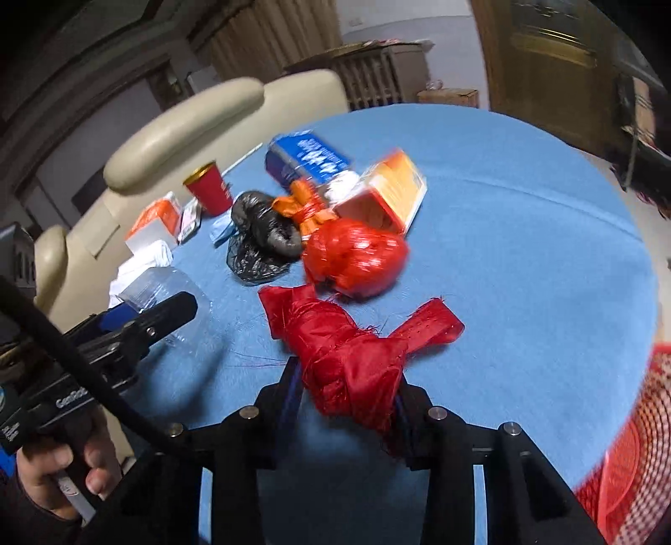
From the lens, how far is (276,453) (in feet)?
0.218

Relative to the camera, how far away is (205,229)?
372mm

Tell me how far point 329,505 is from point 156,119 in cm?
80.1

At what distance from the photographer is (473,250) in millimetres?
184

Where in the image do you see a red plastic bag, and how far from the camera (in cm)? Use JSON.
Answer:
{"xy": [357, 260], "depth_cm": 16.4}

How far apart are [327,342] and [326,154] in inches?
8.03

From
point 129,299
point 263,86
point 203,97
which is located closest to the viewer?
point 129,299

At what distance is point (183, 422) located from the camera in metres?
0.163

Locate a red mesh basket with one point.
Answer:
(629,440)

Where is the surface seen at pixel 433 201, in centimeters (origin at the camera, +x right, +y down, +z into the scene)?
(9.6, -9.5, 23.6)

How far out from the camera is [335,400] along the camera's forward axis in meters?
0.098

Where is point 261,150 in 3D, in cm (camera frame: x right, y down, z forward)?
(-20.9, -39.2, 59.6)

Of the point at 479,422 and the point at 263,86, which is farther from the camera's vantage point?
the point at 263,86

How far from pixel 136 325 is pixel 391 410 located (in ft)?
0.400

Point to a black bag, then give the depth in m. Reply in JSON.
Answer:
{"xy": [260, 239], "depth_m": 0.241}

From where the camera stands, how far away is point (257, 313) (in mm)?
214

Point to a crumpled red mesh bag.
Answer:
(352,356)

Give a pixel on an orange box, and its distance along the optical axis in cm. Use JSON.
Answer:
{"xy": [390, 197], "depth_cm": 18.7}

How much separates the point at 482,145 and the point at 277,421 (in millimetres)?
413

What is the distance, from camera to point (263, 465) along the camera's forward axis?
0.212ft

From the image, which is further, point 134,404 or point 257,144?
point 257,144

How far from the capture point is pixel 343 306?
0.626 ft

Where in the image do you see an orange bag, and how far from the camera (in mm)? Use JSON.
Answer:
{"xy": [306, 206], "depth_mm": 216}
